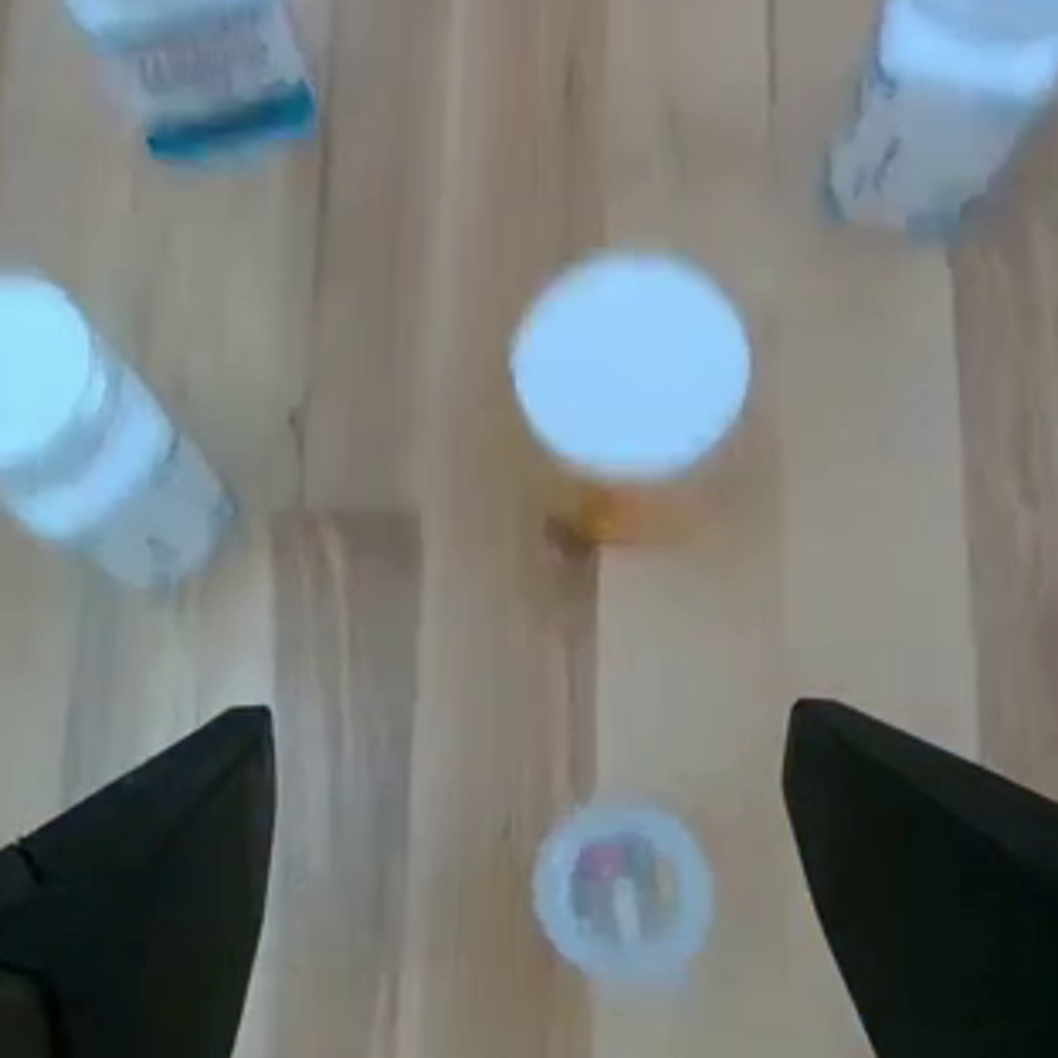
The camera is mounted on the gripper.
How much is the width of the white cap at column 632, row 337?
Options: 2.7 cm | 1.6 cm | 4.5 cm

4.5 cm

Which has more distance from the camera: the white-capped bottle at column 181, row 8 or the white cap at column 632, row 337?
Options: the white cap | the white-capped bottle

the white-capped bottle

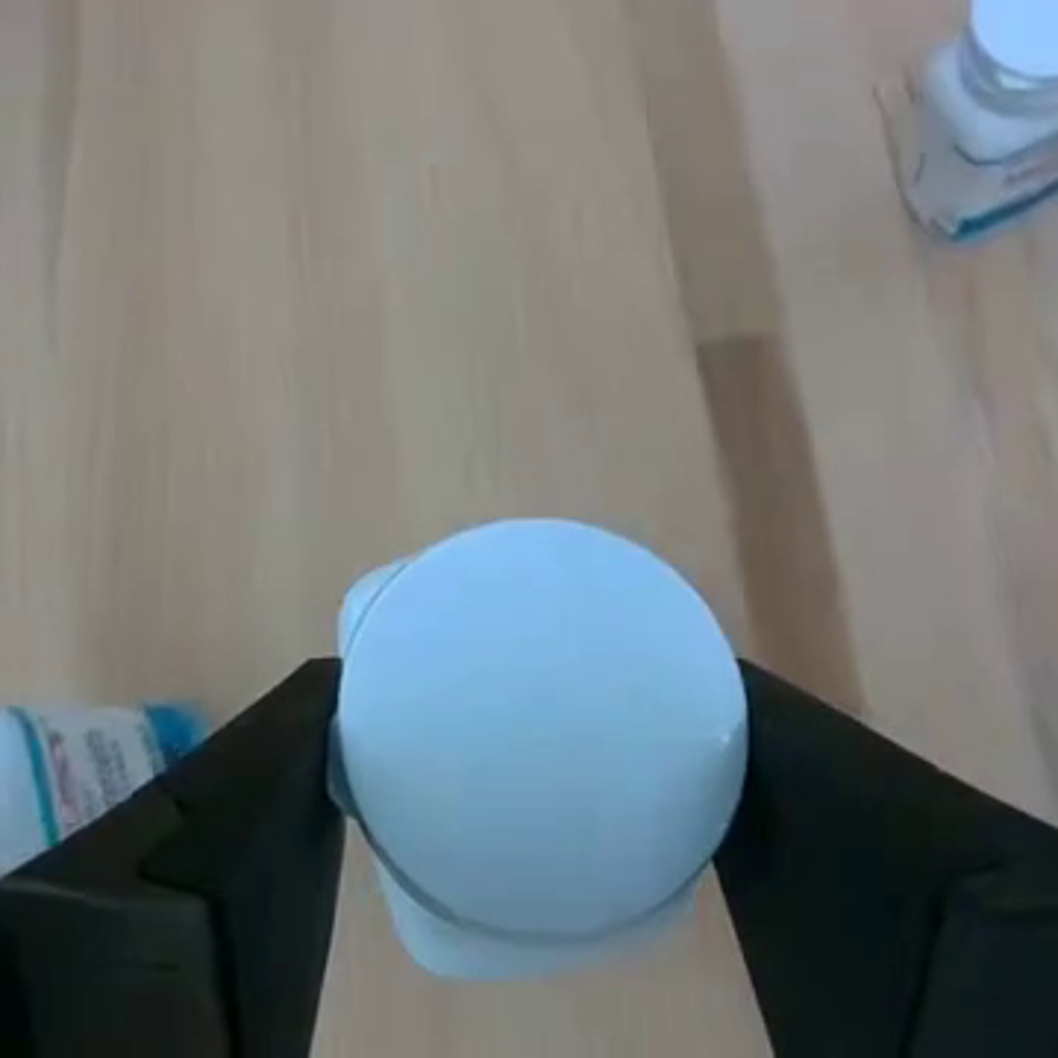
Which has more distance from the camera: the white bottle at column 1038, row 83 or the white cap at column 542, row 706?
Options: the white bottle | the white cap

the white bottle

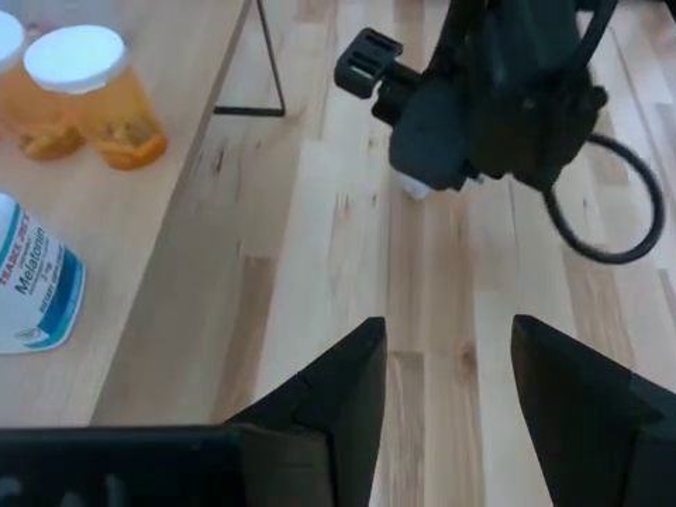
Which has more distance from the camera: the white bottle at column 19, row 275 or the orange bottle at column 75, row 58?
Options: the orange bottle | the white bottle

the orange bottle

